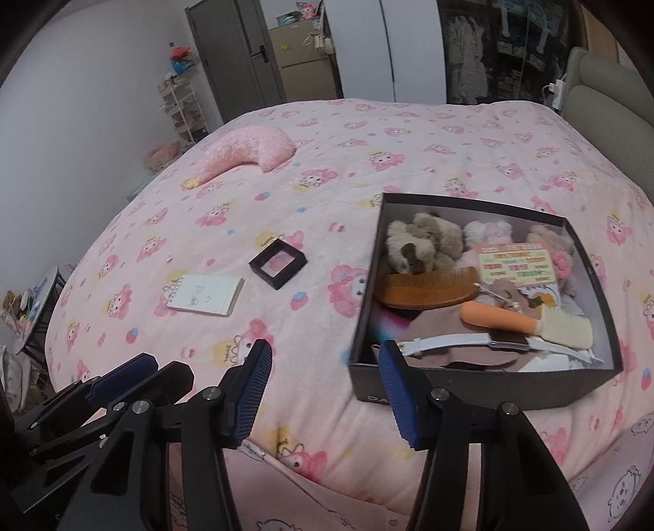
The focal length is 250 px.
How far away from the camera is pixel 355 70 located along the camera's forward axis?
1.353 m

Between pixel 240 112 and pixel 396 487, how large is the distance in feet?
10.294

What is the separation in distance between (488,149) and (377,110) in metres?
0.486

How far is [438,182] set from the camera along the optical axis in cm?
45.2

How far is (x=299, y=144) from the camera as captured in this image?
70.5 cm

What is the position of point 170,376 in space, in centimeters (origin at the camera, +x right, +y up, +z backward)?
(-8.3, -5.3, -11.2)

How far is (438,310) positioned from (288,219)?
33.0 cm

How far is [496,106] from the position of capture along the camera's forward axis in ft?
2.301

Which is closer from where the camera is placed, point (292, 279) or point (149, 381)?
point (149, 381)

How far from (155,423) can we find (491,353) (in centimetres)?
23.5

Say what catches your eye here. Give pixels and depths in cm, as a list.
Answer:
- small black square frame case [278,264]: 40.0 cm
- pink crescent pillow [249,153]: 65.6 cm
- spiral notepad [205,295]: 37.5 cm
- black box [482,390]: 16.8 cm
- wooden comb [429,288]: 24.9 cm

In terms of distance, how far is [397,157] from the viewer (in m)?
0.530

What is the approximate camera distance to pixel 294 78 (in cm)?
154.8

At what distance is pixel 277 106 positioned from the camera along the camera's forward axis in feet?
3.421

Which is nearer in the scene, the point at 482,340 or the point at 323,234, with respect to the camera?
the point at 482,340

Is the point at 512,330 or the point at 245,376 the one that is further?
the point at 512,330

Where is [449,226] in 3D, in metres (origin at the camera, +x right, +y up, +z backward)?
(0.158, 0.067, -0.284)

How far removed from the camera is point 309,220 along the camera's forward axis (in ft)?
1.459
